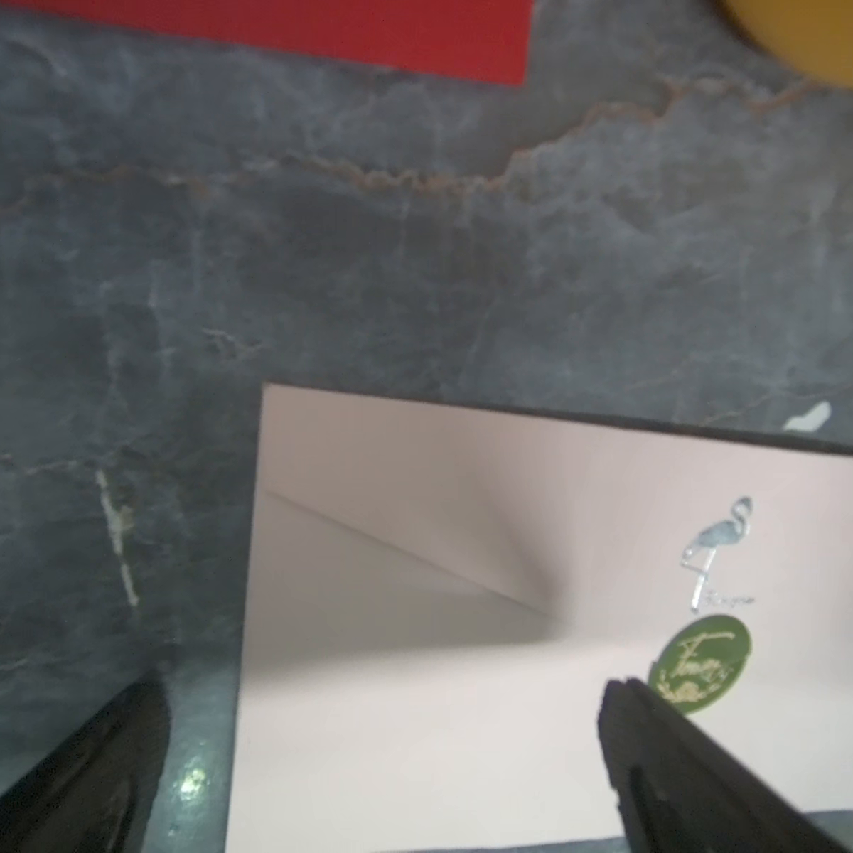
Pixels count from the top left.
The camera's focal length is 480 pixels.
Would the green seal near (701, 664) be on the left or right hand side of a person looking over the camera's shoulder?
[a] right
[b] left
a
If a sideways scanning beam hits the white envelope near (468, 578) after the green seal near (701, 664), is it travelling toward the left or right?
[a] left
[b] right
a
